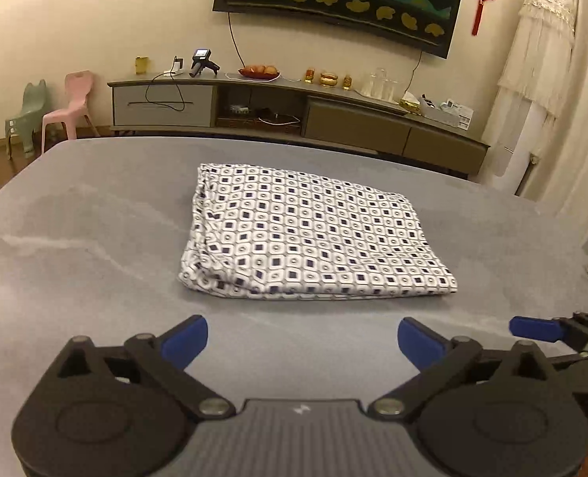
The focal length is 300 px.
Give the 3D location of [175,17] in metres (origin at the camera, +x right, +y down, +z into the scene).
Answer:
(-0.755, -1.407, 1.381)

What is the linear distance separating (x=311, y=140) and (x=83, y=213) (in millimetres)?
1430

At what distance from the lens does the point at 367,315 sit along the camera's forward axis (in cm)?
28.6

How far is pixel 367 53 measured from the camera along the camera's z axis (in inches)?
62.95

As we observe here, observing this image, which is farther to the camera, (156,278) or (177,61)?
(177,61)

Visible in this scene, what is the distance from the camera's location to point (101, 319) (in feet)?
0.73

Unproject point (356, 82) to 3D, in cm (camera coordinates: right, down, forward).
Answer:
(39.4, -102.3, 171.9)

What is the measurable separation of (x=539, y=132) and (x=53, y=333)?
2.46 m

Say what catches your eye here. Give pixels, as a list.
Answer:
- folded patterned cloth (309, 236)

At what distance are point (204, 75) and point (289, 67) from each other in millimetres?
534

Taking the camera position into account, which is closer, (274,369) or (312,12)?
(274,369)

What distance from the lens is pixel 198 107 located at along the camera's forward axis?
1.44 m

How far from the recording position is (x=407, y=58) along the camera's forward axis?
1.60 metres

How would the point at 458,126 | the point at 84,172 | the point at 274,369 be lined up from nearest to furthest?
the point at 274,369
the point at 84,172
the point at 458,126

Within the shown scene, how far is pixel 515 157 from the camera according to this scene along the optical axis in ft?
5.19

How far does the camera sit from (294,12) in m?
1.38

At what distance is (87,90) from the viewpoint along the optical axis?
152.3 centimetres

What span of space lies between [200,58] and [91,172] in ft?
4.36
